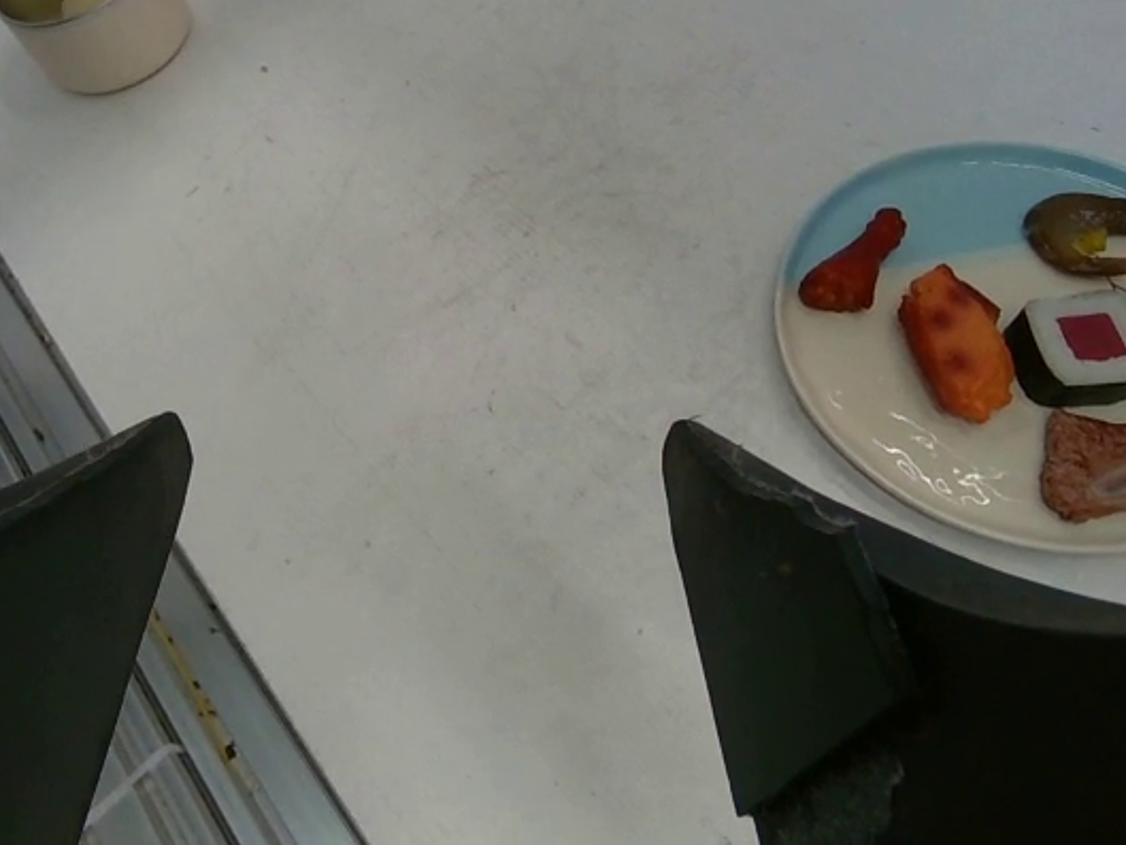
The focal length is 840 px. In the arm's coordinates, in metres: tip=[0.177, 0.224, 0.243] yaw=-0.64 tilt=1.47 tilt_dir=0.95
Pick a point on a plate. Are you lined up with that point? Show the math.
Plate: pixel (961, 196)
Where the gripper would land if lowered straight down: (544, 690)
Offset right in the picture ≈ 0.218 m
Offset up in the picture ≈ 0.220 m
Picture right, in the arm's axes = (cos(yaw), sin(yaw)) = (cos(-0.64), sin(-0.64)) = (0.802, -0.597)
Picture up, in the arm's axes = (-sin(yaw), cos(yaw)) = (0.597, 0.802)
Move = offset right × picture right + offset up × picture up = 0.218 × (0.802, -0.597) + 0.220 × (0.597, 0.802) = (0.306, 0.046) m
Goal = tip + move = (0.177, 0.224) + (0.306, 0.046) = (0.483, 0.270) m
Length of the move = √(0.306² + 0.046²) = 0.309 m
Lined up (within 0.02 m)? 0.309 ≥ 0.02, so no
